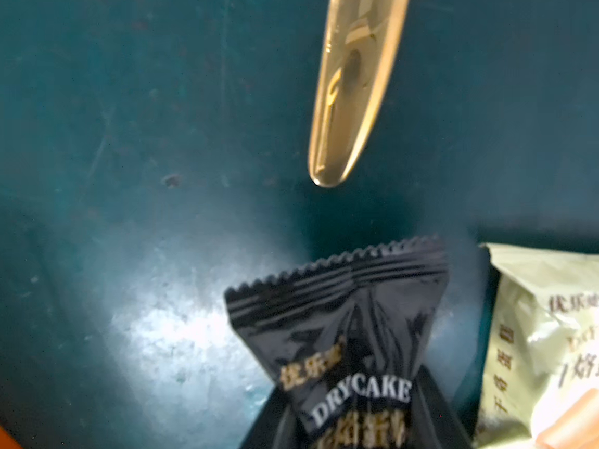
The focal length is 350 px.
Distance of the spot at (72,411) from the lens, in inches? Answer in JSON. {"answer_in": 5.1}
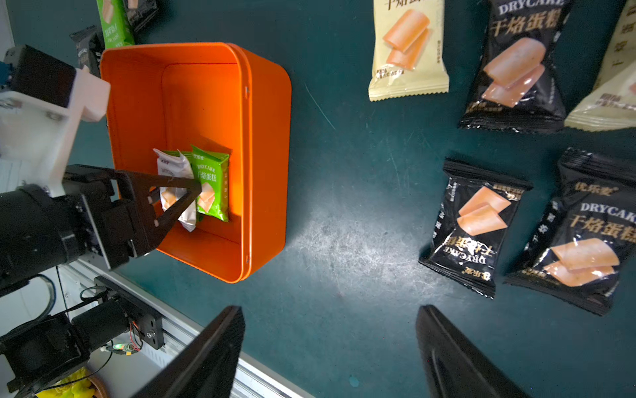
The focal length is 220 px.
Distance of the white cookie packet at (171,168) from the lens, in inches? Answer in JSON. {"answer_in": 9.6}
